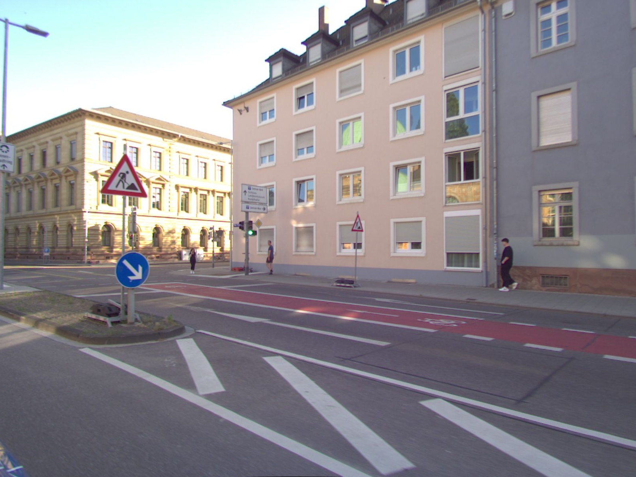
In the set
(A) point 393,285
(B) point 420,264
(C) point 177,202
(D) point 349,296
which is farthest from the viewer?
(C) point 177,202

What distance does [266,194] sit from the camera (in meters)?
23.2

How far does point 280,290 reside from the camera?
14.8 metres

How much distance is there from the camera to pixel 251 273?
78.3ft

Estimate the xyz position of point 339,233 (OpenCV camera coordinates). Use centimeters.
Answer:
(109, -23, 2082)

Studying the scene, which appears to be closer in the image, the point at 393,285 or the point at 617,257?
the point at 617,257

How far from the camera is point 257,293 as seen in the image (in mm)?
13320

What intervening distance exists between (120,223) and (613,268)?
4566 cm

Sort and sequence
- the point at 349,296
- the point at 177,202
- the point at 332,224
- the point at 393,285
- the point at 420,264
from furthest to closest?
the point at 177,202
the point at 332,224
the point at 420,264
the point at 393,285
the point at 349,296

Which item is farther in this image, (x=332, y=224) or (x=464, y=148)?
(x=332, y=224)

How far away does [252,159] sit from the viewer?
25.5 meters

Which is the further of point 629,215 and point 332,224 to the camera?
point 332,224

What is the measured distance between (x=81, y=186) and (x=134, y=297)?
124 feet

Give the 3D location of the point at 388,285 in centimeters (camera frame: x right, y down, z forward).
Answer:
(295, 191, 1684)

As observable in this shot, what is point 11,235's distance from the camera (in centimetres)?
5133

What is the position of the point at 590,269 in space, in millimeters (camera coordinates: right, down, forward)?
(9142, 1008, 13848)

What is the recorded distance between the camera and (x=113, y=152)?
4488 cm

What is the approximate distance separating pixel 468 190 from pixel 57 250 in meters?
46.1

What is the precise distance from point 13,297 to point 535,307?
14.2m

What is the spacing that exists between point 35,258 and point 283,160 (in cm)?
4109

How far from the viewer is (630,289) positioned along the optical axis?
13.1 m

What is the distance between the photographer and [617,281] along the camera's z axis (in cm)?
1334

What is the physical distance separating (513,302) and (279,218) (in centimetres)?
1455
